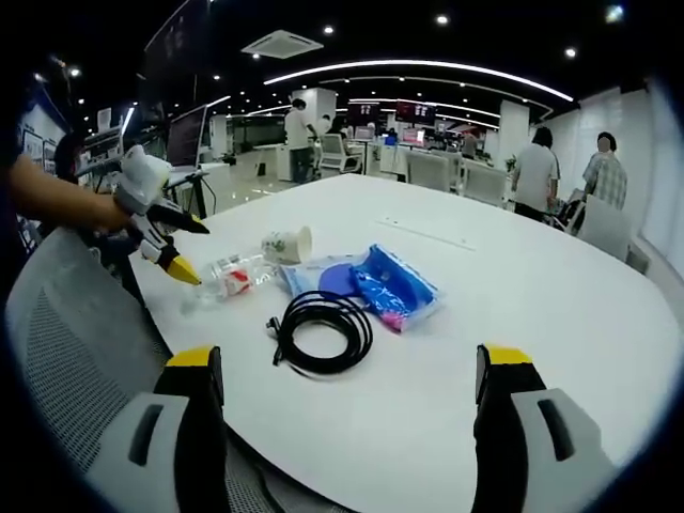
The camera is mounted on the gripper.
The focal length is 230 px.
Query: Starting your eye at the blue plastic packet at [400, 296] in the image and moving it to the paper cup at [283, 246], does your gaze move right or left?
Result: left
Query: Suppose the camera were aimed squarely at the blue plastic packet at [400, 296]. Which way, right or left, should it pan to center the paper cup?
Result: left
